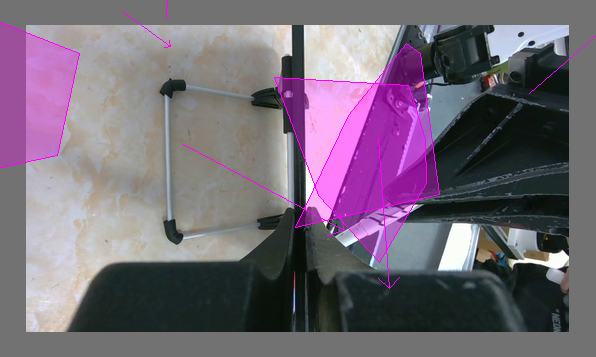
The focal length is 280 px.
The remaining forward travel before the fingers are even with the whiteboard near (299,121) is two centimetres.
